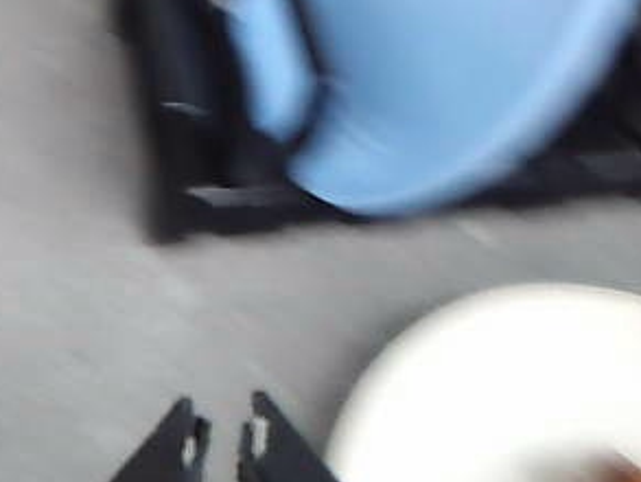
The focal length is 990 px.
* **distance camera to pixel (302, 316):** 36 cm.
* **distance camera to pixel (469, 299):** 38 cm.
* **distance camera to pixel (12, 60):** 40 cm.
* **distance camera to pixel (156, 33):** 32 cm.
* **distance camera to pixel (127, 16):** 40 cm.
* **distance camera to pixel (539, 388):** 36 cm.
